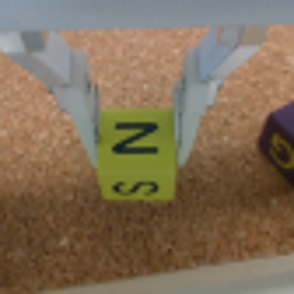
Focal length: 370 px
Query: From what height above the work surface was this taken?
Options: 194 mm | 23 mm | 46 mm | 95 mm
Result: 194 mm
